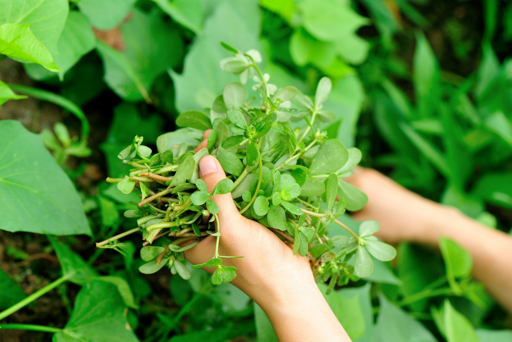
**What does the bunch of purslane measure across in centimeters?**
~18.6 cm

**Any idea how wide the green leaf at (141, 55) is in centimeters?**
~10.3 cm

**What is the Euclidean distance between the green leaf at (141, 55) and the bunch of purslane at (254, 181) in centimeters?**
~29.1 cm

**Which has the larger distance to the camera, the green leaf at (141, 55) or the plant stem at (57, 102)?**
the green leaf

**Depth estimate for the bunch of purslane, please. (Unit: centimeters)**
~29.9 cm

